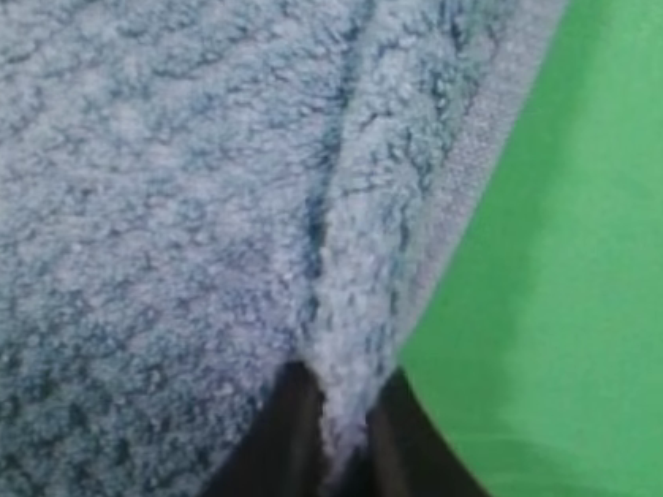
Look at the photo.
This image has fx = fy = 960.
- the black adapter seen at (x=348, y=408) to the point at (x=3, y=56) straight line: No black adapter in this image.
- range to the towel seen at (x=103, y=127): 15.0cm.
